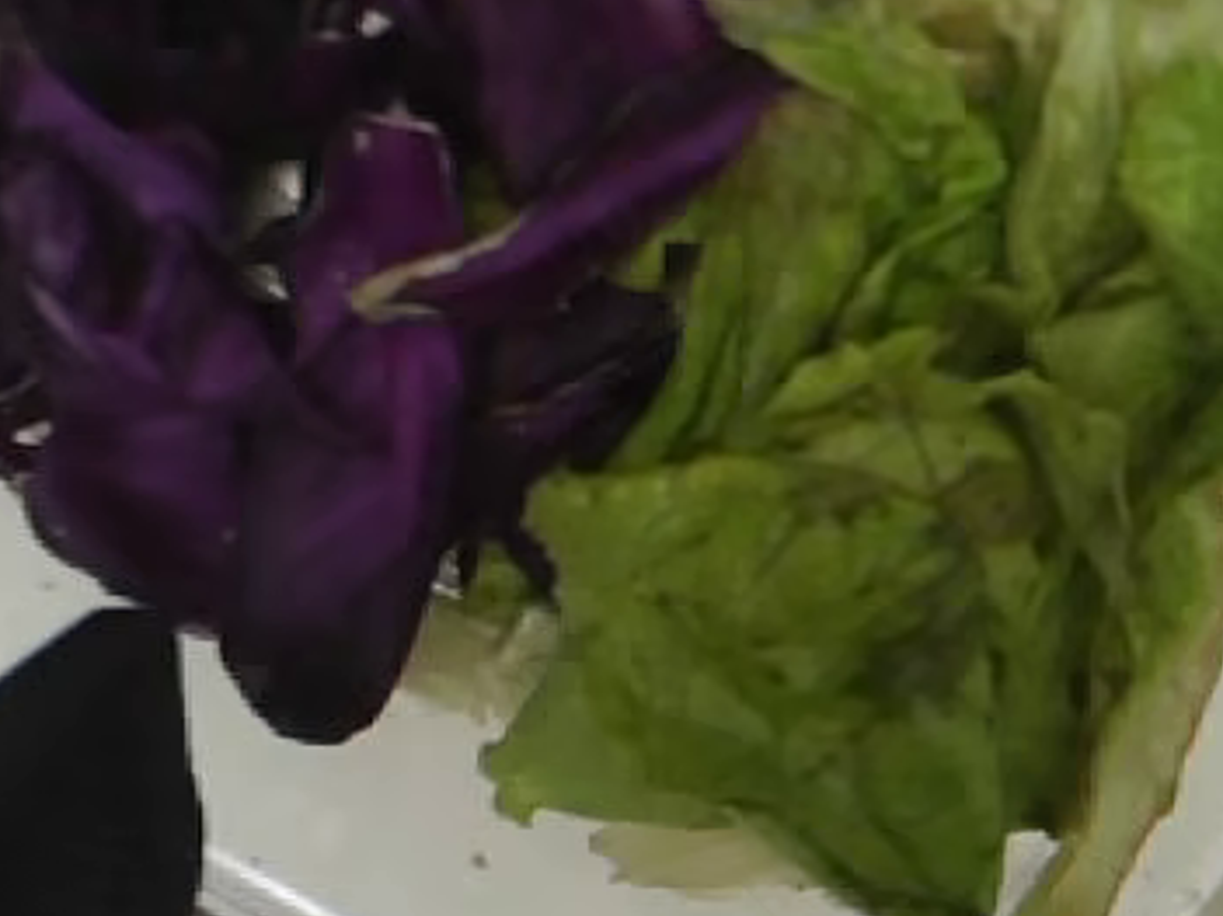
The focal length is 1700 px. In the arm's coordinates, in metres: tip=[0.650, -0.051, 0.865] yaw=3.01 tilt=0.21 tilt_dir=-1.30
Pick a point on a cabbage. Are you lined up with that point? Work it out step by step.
Cabbage: pixel (224, 85)
Going straight down, the gripper lands at: (784, 537)
Error right in the image ≈ -0.056 m
Error up in the image ≈ 0.042 m
Image right, in the arm's axes = (cos(yaw), sin(yaw)) = (cos(3.01), sin(3.01)) = (-0.991, 0.131)
Image up, in the arm's axes = (-sin(yaw), cos(yaw)) = (-0.131, -0.991)
Move = error right · image right + error up · image up = -0.056 · (-0.991, 0.131) + 0.042 · (-0.131, -0.991) = (0.050, -0.049) m
Goal = tip + move = (0.650, -0.051) + (0.050, -0.049) = (0.700, -0.100) m
Length of the move = √(0.050² + (-0.049)²) = 0.070 m
Lined up (within 0.02 m)? 0.070 ≥ 0.02, so no
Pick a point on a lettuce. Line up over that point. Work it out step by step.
Lettuce: pixel (987, 433)
Going straight down, the gripper lands at: (784, 537)
Error right in the image ≈ 0.019 m
Error up in the image ≈ 0.010 m
Image right, in the arm's axes = (cos(yaw), sin(yaw)) = (cos(3.01), sin(3.01)) = (-0.991, 0.131)
Image up, in the arm's axes = (-sin(yaw), cos(yaw)) = (-0.131, -0.991)
Move = error right · image right + error up · image up = 0.019 · (-0.991, 0.131) + 0.010 · (-0.131, -0.991) = (-0.020, -0.007) m
Goal = tip + move = (0.650, -0.051) + (-0.020, -0.007) = (0.630, -0.058) m
Length of the move = √((-0.020)² + (-0.007)²) = 0.021 m
Lined up before the move (within 0.02 m)? 0.021 ≥ 0.02, so no
